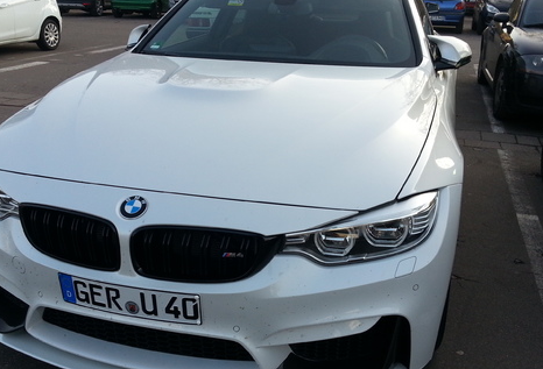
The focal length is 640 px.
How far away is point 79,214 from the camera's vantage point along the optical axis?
2194 millimetres

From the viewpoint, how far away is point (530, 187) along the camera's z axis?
5378mm

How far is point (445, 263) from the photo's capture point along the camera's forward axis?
2.30m

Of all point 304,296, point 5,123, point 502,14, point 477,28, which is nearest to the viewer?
point 304,296

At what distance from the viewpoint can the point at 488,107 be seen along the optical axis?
8696mm

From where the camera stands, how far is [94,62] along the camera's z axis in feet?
37.1

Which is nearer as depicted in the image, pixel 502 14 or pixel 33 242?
pixel 33 242

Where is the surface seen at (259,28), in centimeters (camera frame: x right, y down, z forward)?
(-8, -96, 395)

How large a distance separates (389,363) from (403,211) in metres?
0.54

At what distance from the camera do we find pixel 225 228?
209cm

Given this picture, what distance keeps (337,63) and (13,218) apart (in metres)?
1.96

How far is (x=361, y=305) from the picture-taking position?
2.13 m

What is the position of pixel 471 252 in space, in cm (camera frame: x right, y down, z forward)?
(122, 41, 400)

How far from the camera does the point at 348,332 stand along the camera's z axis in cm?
215

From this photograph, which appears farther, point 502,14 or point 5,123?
point 502,14

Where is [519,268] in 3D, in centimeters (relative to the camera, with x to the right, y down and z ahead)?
(145, 49, 383)

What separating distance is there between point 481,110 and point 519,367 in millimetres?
6199

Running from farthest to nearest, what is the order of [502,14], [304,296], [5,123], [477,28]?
1. [477,28]
2. [502,14]
3. [5,123]
4. [304,296]

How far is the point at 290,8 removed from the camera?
13.2 ft

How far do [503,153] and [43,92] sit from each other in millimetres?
5934

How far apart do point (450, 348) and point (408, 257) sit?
3.14ft

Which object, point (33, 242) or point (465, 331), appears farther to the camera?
point (465, 331)

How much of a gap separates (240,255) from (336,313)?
14.4 inches
